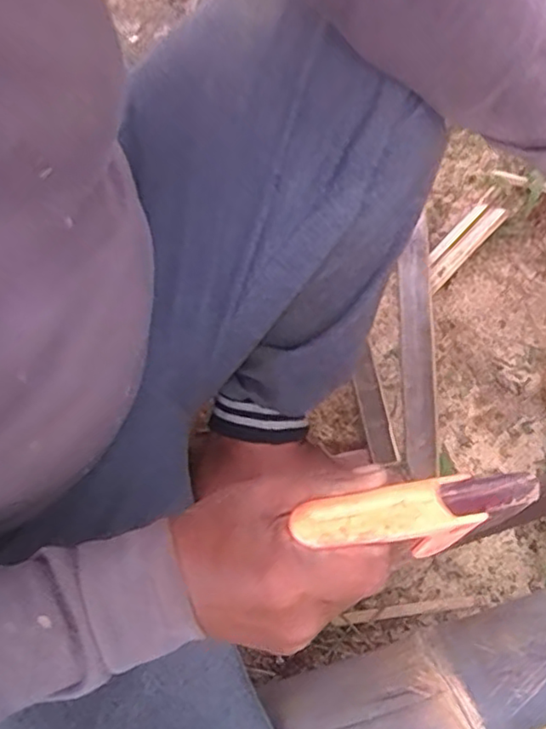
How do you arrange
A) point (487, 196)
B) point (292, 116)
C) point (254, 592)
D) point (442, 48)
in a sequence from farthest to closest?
point (487, 196), point (292, 116), point (442, 48), point (254, 592)

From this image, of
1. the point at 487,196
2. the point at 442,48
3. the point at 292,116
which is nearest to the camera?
the point at 442,48

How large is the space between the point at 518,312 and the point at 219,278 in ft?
1.27

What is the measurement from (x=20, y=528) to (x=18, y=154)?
21.4 centimetres

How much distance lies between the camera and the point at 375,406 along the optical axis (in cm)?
63.6

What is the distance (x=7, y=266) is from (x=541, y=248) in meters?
0.62

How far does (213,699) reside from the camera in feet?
1.28

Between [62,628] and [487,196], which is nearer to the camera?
[62,628]

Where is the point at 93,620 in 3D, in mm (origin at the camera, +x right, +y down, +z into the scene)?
(-82, 121, 288)

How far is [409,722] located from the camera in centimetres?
39.2

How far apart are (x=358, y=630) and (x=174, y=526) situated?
0.31 metres

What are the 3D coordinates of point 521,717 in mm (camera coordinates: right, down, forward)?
(175, 248, 384)

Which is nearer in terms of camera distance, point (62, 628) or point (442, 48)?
point (62, 628)

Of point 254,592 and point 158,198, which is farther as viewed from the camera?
point 158,198

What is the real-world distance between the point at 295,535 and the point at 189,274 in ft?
0.74

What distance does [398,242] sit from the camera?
1.750 ft

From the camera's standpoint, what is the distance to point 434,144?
0.49 meters

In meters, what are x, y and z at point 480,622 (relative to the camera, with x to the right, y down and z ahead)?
(0.155, 0.194, 0.426)

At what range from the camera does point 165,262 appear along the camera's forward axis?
0.45 m

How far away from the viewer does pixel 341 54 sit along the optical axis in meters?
0.43

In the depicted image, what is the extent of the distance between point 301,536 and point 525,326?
49.5cm

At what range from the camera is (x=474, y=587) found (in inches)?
21.92

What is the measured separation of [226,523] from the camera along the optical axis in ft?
0.98
